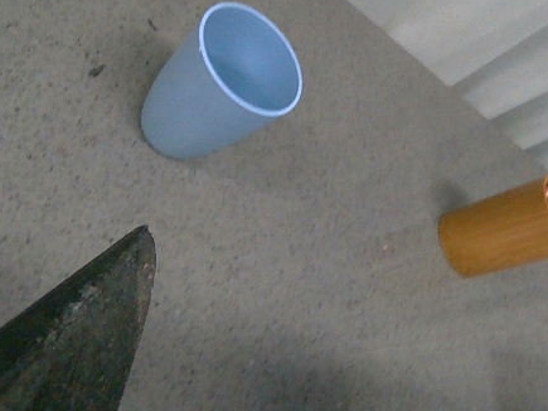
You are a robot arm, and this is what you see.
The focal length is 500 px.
Tell me whether the jaws would still fall short of the squat brown-orange bamboo-look cylindrical holder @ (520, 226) once pushed 70 cm along their axis. Yes or no?
=> no
How far to the left or right of where the gripper is pointing is the squat brown-orange bamboo-look cylindrical holder, in cm?
=> 19.8 cm to the right, more or less.
